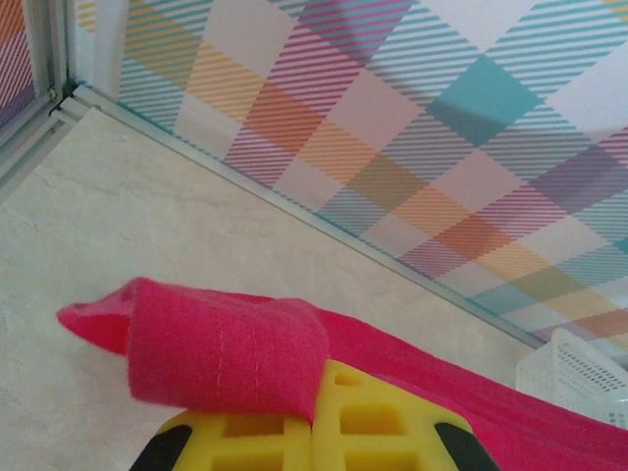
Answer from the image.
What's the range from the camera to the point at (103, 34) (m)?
Roughly 0.480 meters.

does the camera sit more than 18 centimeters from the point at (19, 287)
Yes.

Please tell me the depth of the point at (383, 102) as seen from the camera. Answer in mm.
Roughly 459 millimeters.

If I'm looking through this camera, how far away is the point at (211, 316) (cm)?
Roughly 6.7 centimeters.

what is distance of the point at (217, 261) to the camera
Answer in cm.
Roughly 52.4 centimeters.

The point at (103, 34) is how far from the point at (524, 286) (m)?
Roughly 0.750 meters.

